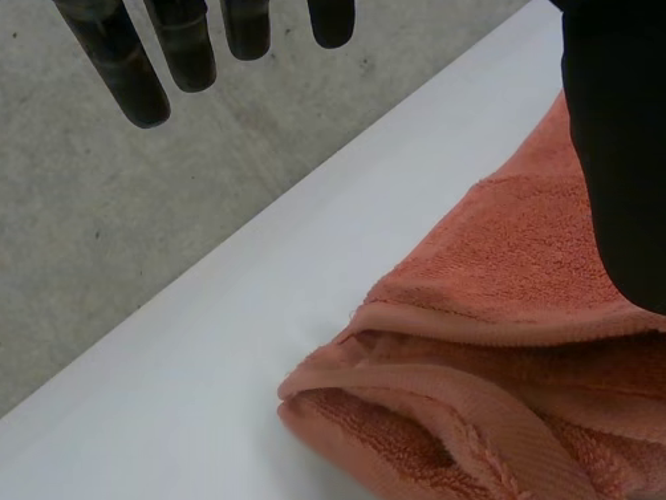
[request] Find the depth of pixel (105,234). Report lengths in cm. Round it. Number only.
[reply] 62
[request] If you measured from the camera, would pixel (207,342) or pixel (401,39) be closer?
[reply] pixel (207,342)
[request] I'm trying to tell which is farther from the camera, pixel (124,491) or pixel (145,332).
[reply] pixel (145,332)
[request] Could you estimate how far pixel (126,190) is from the camera (cm)? Round it. Number only.
[reply] 63
[request] From this vantage point, how far off is pixel (198,97) (cm)? Round it. Number only.
[reply] 64
